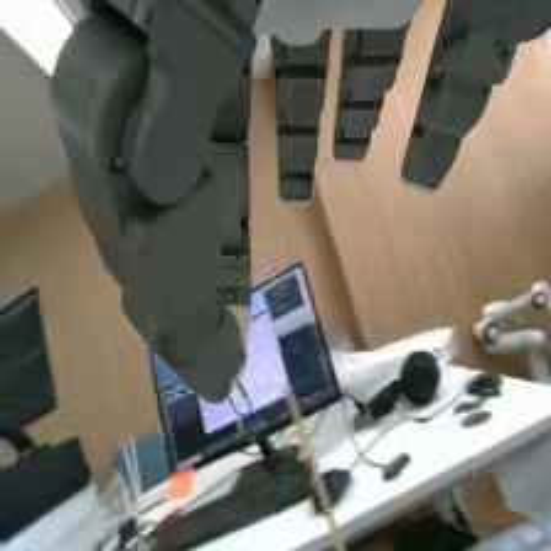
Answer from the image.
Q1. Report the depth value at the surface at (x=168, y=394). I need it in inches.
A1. around 41.1 in

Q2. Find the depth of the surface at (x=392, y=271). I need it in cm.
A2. around 249.8 cm

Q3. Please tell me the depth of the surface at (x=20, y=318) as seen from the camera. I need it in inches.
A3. around 44.9 in

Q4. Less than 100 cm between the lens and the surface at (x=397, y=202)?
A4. no

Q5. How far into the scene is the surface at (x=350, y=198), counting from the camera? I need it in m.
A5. around 2.573 m

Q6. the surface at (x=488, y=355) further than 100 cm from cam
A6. yes

